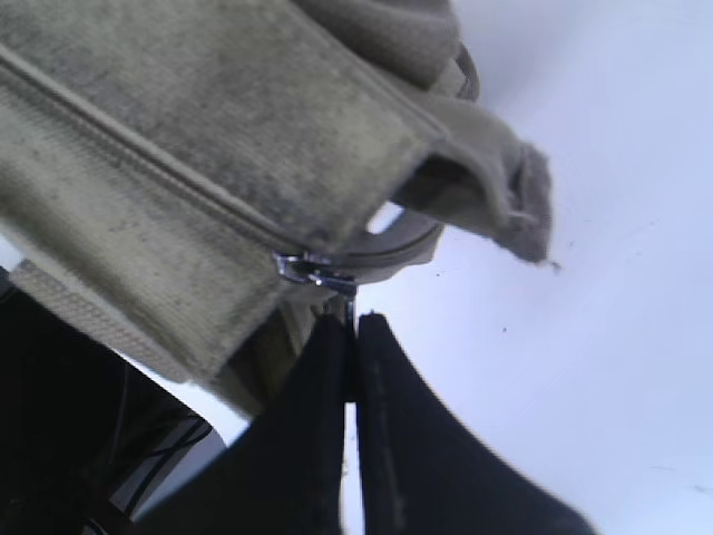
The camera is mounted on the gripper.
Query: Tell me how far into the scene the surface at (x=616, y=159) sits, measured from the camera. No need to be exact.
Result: 29 cm
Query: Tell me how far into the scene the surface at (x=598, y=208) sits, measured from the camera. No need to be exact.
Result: 29 cm
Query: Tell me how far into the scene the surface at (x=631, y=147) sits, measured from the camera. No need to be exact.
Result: 28 cm
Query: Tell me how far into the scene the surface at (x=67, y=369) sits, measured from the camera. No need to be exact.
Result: 57 cm
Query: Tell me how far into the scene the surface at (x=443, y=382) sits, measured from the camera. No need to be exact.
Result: 33 cm
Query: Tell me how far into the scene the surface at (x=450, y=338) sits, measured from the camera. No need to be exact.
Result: 32 cm
